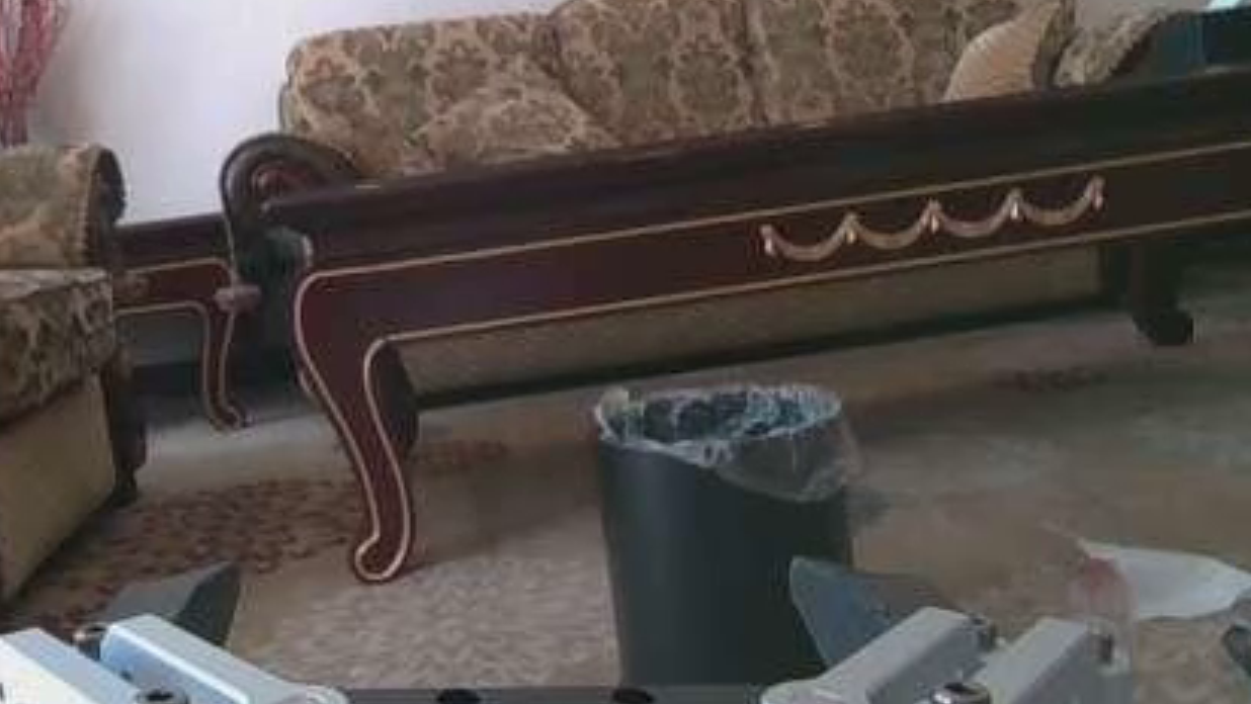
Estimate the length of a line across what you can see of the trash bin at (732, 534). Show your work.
Actual span ≈ 19.9 cm
Endpoints: (605, 538), (845, 531)
Apparent span = √((845 - 605)² + (538 - 531)²) = 240 px
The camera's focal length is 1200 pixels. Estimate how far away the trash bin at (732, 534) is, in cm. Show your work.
Depth = focal length × actual span / apparent span = 1200 × 19.9 / 240 = 99.5 cm
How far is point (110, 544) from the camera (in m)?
1.93
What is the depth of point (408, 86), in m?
3.24
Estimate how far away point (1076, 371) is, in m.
2.21
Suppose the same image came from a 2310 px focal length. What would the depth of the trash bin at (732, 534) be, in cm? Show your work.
Depth = focal length × actual span / apparent span = 2310 × 19.9 / 240 = 191.5 cm
